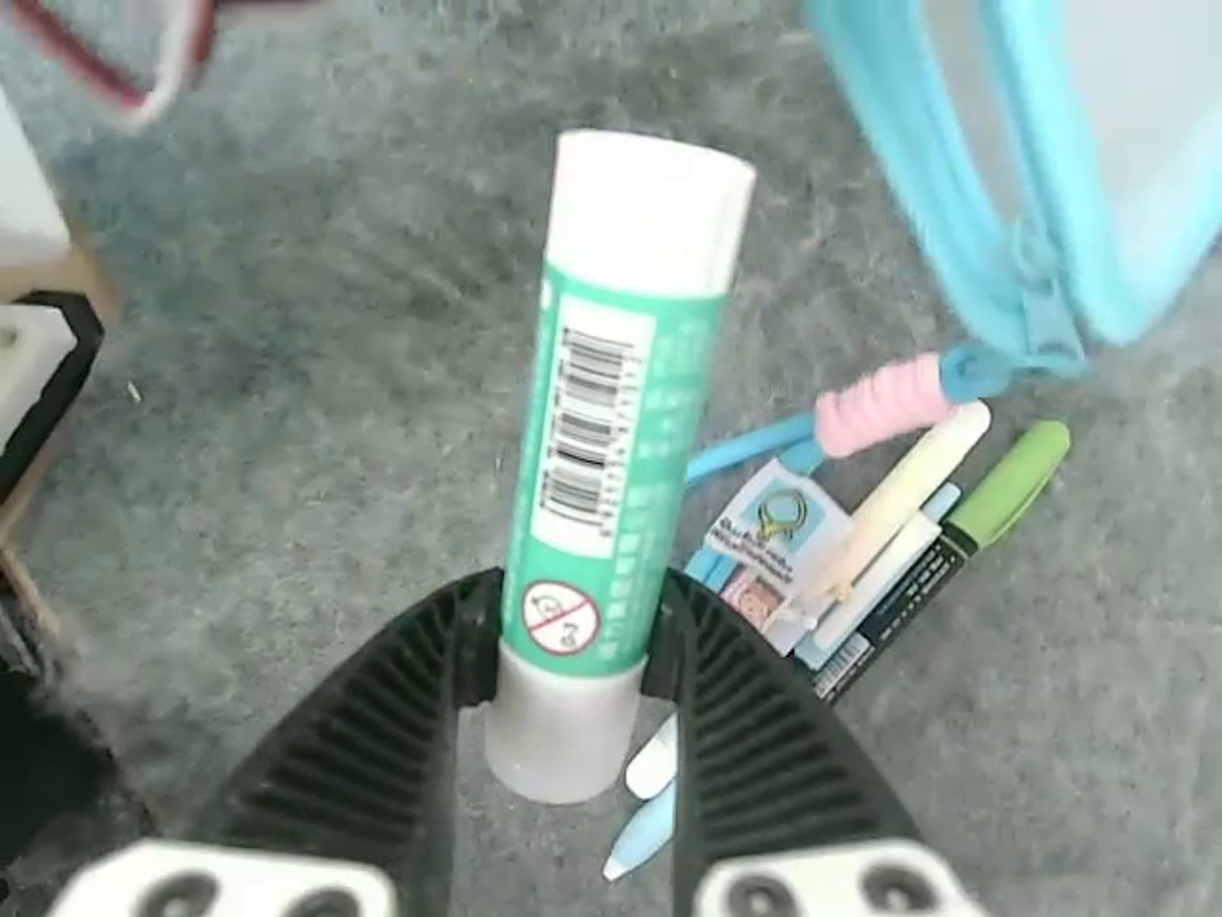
Operator: Judging by the image, how wide do you think the green-and-white glue stick at 615,421 is? I need it in centimeters. Roughly is fine. Number only.
Robot: 2
Operator: Which one is closer to the lens, the pouch at 1070,153 or the pink zipper charm at 888,398, in this image?
Robot: pouch
